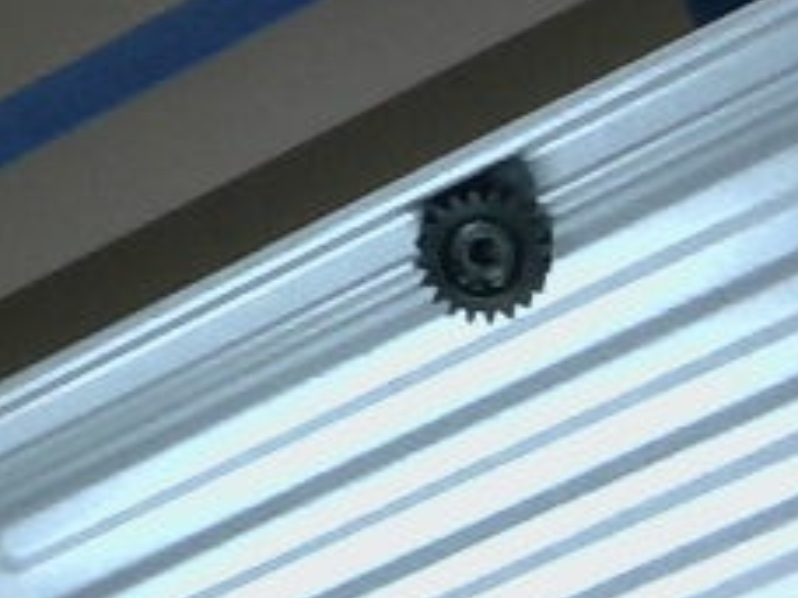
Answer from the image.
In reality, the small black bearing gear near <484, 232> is 2.0 centimetres wide.
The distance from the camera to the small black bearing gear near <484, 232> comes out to 25.2 centimetres.
